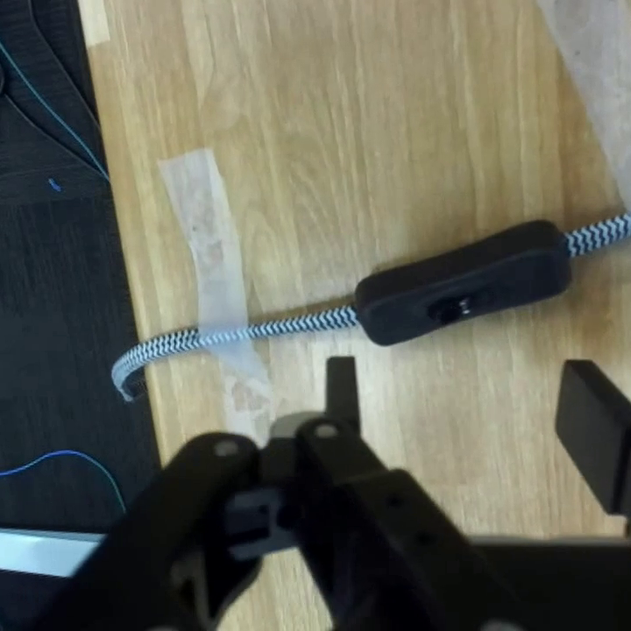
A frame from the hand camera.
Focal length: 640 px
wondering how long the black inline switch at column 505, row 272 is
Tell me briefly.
I'd guess 56 mm.

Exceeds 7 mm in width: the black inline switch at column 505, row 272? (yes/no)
yes

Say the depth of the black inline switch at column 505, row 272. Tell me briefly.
162 mm, roughly.

